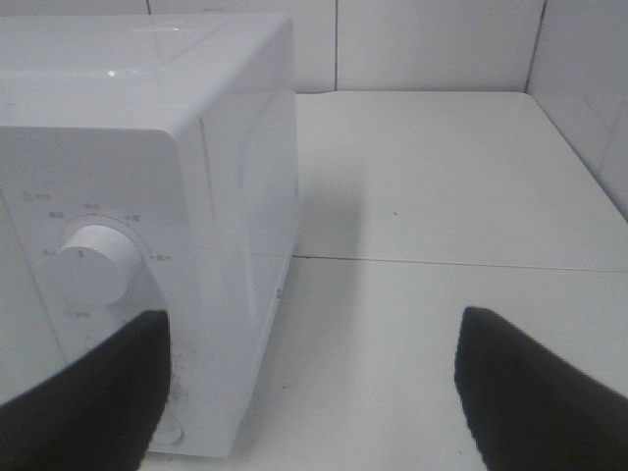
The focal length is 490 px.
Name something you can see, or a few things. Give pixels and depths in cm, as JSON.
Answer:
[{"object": "tiled wall", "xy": [432, 44], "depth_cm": 95.1}]

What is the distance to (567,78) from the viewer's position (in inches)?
31.23

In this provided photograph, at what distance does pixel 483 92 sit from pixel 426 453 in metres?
0.842

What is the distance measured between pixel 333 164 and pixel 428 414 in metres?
0.444

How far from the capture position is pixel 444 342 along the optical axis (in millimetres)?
440

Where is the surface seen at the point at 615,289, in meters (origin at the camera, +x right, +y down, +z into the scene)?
(0.302, 0.073, 0.497)

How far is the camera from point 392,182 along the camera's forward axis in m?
0.699

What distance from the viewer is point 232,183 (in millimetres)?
298

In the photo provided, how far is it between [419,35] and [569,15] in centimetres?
25.7

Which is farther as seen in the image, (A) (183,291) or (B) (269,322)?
(B) (269,322)

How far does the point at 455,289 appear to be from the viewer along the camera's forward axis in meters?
0.501

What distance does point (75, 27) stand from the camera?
1.349 ft

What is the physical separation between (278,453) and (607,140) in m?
0.578

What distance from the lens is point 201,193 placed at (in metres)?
0.248

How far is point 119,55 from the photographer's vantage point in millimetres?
324

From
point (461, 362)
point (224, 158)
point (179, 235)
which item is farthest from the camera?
point (224, 158)

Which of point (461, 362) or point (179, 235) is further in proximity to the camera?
point (179, 235)

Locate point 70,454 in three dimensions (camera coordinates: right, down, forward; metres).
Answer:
(-0.036, 0.035, 0.072)
